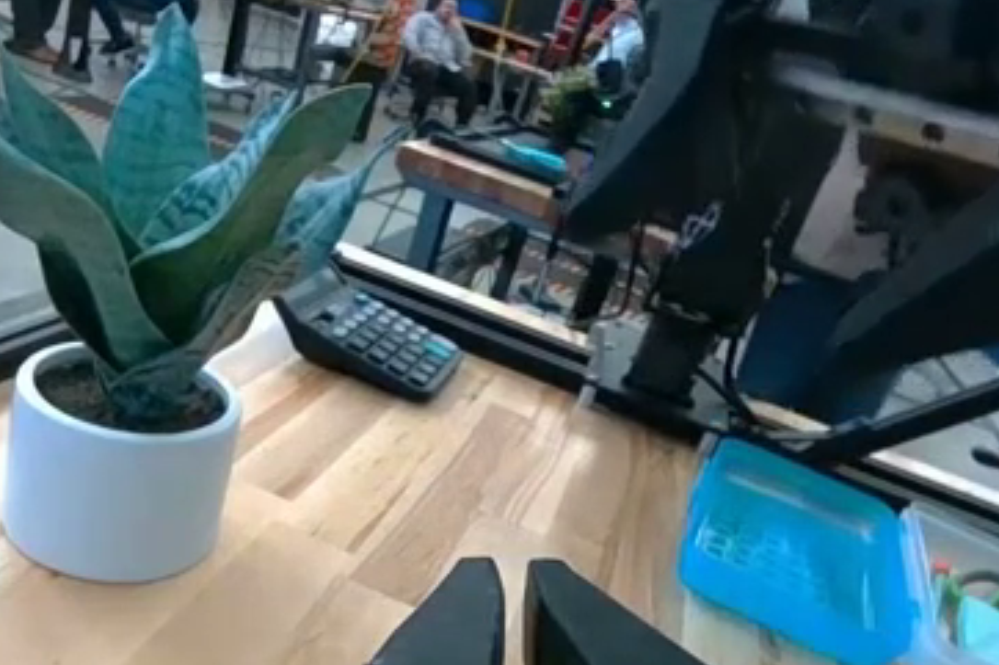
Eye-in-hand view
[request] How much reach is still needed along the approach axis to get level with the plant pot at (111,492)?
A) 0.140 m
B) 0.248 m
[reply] B
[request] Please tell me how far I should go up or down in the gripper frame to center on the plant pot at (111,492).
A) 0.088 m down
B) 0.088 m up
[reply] A
